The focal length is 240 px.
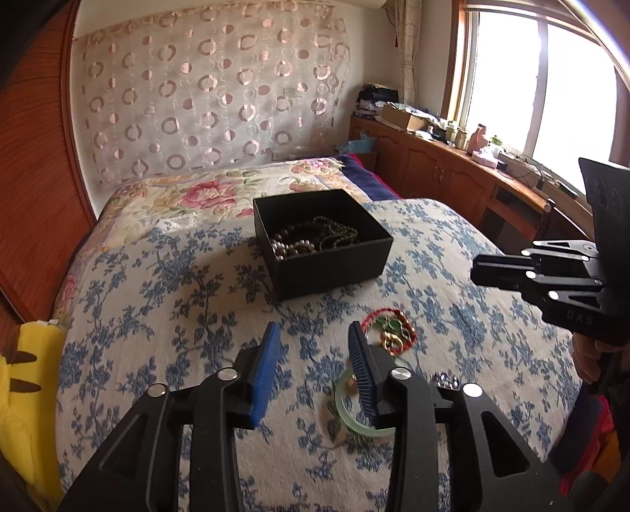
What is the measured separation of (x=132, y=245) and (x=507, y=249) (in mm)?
1949

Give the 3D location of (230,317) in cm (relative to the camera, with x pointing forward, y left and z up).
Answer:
(22.9, 8.4, -4.9)

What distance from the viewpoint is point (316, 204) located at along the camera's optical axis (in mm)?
332

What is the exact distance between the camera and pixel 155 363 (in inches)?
7.02

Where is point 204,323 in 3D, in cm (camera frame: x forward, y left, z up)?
(22.0, 11.0, -5.5)

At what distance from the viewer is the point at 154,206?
3.080 feet

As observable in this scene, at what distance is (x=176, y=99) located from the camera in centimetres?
130.2

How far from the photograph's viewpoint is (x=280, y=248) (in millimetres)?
287

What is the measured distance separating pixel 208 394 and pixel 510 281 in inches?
7.44

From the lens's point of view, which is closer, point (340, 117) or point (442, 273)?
point (442, 273)

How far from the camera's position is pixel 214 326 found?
21.8 centimetres

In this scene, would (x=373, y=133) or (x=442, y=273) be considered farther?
(x=373, y=133)

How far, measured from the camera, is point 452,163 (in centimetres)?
121.4

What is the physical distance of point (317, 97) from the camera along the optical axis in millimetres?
1724

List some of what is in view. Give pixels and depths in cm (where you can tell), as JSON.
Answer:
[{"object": "black open box", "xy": [327, 252], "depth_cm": 22.4}, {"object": "wooden cabinet", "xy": [453, 166], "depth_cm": 121.7}, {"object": "pale green bangle", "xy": [347, 410]}, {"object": "yellow plush", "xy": [28, 378]}, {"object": "blue-flowered bedspread", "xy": [177, 315], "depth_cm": 22.2}, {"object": "floral quilt", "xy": [221, 193], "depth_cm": 104.9}]

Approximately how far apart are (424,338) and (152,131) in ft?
7.06

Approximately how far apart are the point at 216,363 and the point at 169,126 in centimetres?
202.2

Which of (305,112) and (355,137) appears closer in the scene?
(305,112)
